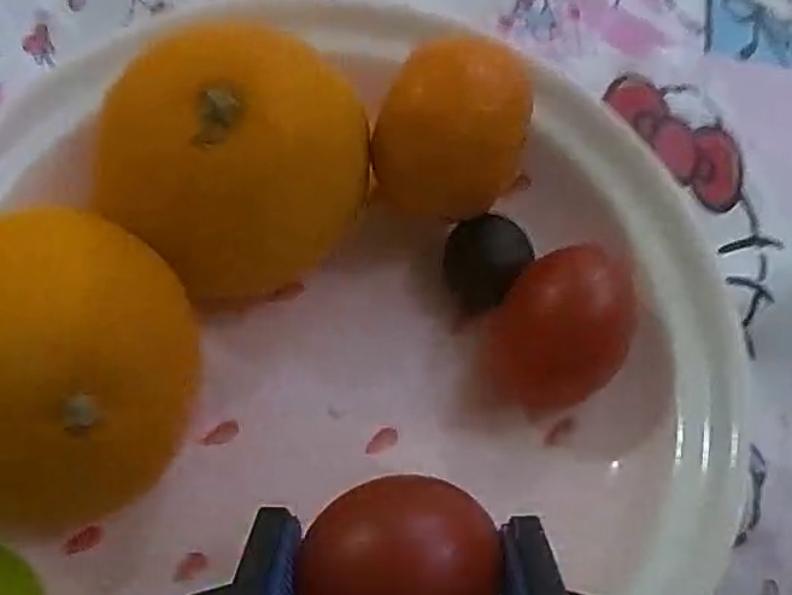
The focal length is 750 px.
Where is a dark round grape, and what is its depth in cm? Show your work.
Position in the image: (485, 261)
Endpoints: (444, 280), (530, 240)
Apparent size = √((530 - 444)² + (280 - 240)²) = 95 px
Real size ≈ 2.3 cm
Distance from the camera = focal length × real size / apparent size = 750 × 2.3 / 95 = 18.2 cm
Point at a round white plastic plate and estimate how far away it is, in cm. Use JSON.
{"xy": [703, 345], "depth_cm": 16.5}
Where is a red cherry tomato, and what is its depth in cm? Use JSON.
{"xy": [563, 322], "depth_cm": 15.8}
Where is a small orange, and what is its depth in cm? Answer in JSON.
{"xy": [452, 127], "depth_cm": 15.7}
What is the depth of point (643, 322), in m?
0.17
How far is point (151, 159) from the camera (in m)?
0.14
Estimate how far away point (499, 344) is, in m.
0.17
